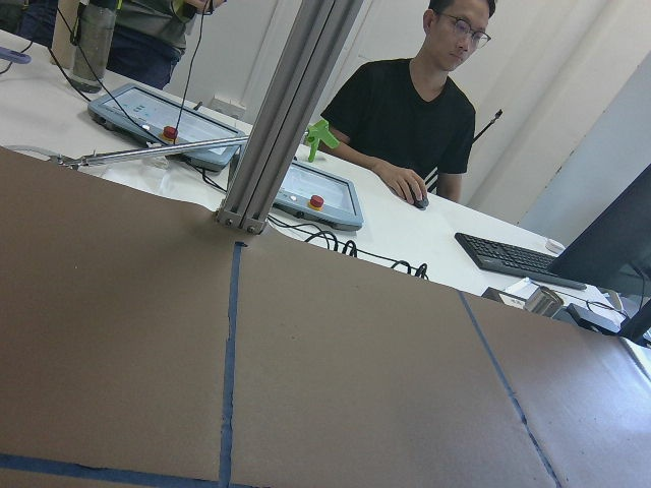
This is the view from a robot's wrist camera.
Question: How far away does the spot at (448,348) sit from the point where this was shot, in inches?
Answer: About 26.4 in.

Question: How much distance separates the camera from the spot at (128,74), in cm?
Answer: About 135.0 cm.

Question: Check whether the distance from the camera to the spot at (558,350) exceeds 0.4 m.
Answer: Yep.

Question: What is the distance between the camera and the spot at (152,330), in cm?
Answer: About 47.0 cm.

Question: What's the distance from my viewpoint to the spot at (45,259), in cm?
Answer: About 48.2 cm.

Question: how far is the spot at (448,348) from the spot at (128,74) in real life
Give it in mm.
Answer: About 1187 mm.

